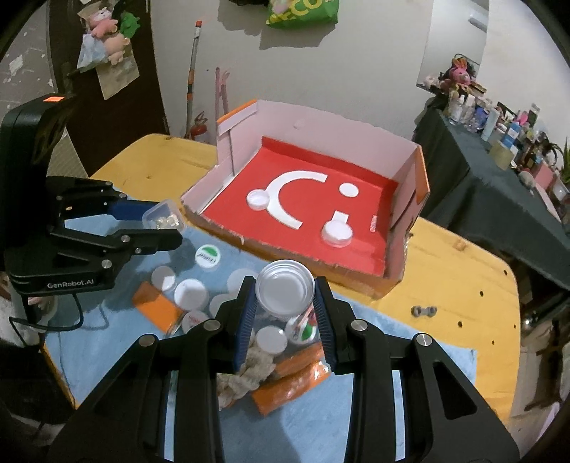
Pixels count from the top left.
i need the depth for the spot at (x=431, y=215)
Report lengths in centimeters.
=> 51.4 centimeters
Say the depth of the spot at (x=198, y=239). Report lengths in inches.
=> 10.9 inches
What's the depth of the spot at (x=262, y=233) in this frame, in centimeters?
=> 27.8 centimeters
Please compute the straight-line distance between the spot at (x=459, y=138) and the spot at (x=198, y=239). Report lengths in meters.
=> 0.744 meters
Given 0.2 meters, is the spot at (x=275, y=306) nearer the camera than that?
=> Yep
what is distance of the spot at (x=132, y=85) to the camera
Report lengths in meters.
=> 1.054 meters
